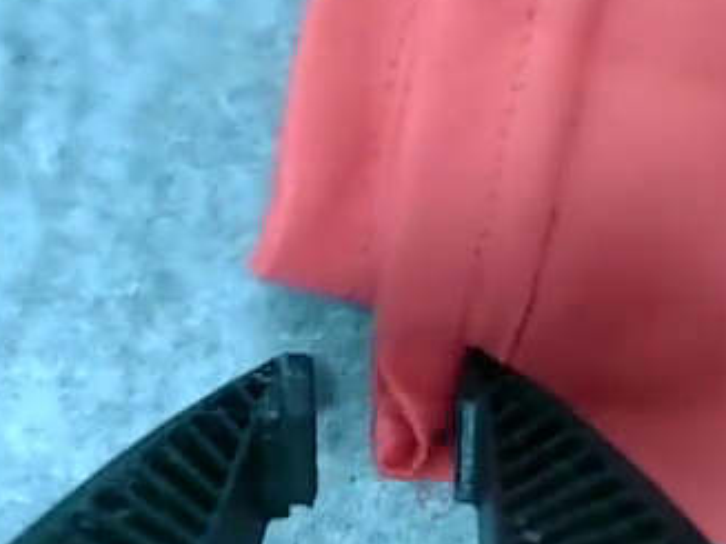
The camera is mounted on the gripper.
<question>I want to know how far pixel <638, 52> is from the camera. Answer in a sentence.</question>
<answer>Pixel <638, 52> sits about 10.6 cm away.</answer>
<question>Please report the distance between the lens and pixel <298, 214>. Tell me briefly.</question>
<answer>Roughly 11.3 cm from the viewpoint.</answer>
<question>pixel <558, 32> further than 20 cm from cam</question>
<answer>nope</answer>
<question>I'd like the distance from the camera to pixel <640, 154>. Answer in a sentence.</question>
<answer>The depth is 10.9 cm.</answer>
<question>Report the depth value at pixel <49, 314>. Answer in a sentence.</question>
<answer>Its depth is about 11.9 cm.</answer>
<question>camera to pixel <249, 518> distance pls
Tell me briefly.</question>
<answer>Looks like 11.0 cm.</answer>
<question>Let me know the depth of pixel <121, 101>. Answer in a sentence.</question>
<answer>Pixel <121, 101> sits about 10.9 cm away.</answer>
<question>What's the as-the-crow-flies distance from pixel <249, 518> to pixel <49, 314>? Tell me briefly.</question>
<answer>roughly 3.4 cm</answer>
